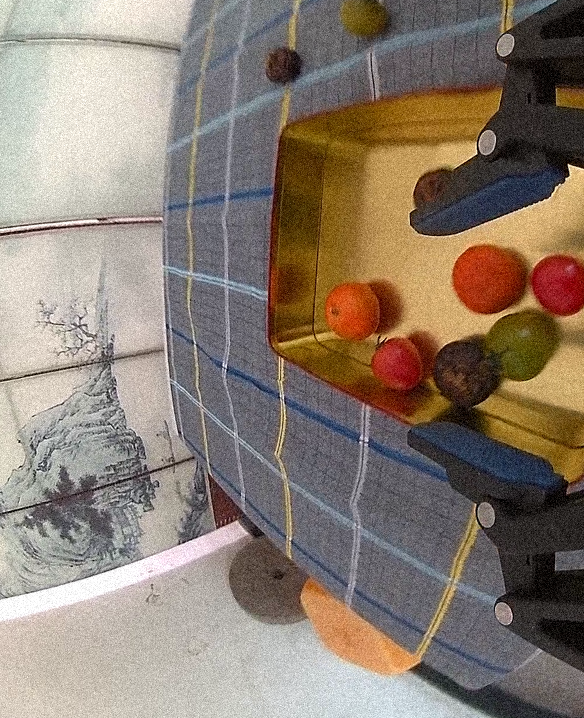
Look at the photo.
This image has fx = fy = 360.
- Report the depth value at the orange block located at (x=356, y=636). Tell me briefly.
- Close to 65.8cm.
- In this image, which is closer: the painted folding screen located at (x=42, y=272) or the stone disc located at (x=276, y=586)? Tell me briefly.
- The painted folding screen, I think.
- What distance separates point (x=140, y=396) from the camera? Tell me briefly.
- 120.8cm.
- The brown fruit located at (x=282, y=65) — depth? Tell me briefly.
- Maybe 24.8cm.
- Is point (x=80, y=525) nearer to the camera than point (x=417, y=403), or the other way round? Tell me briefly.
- Going with point (x=417, y=403).
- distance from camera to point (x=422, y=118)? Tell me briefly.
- 17.1cm or so.
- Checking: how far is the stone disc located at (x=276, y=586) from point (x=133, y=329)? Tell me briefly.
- 121.1cm or so.
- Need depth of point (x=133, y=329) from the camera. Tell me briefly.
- Roughly 107.2cm from the viewpoint.
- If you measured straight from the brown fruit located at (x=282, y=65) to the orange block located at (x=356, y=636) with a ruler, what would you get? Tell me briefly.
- My estimate is 102.9cm.
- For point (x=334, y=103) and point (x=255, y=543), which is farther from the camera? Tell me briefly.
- My answer is point (x=255, y=543).
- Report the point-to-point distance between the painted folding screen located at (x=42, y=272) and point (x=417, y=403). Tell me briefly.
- About 94.4cm apart.
